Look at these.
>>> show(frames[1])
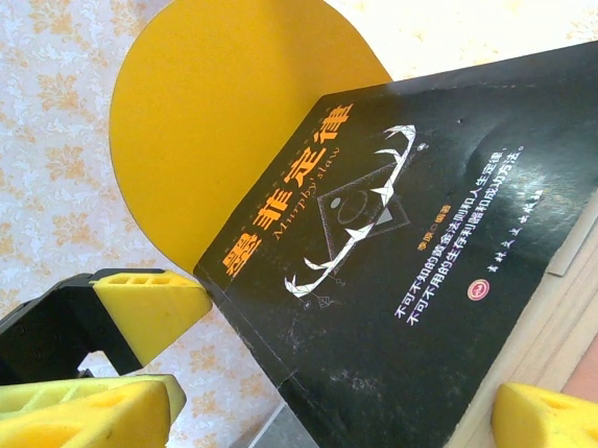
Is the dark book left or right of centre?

right

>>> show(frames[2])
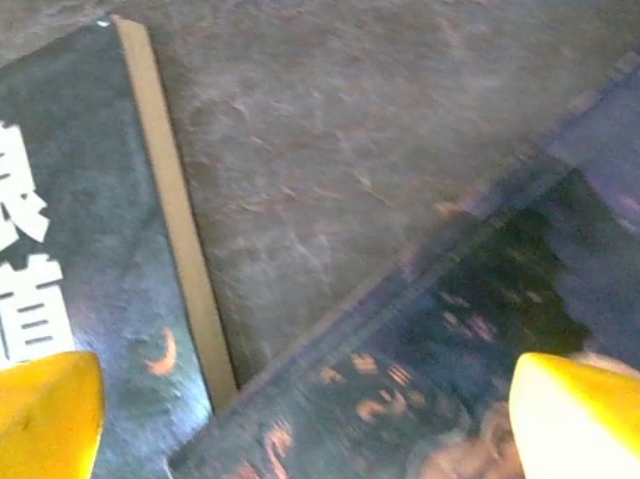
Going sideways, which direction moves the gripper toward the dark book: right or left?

left

